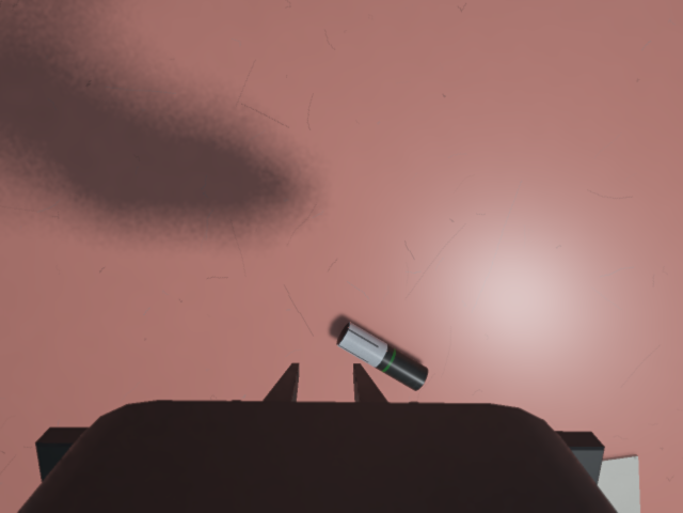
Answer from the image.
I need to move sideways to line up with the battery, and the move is 2.8 centimetres to the right.
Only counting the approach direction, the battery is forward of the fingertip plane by 9.3 centimetres.
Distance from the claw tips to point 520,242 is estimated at 14.9 centimetres.
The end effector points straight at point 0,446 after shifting 19.0 centimetres to the left and 10.6 centimetres down.
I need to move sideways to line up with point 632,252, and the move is 16.1 centimetres to the right.
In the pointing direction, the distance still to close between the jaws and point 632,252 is 10.7 centimetres.
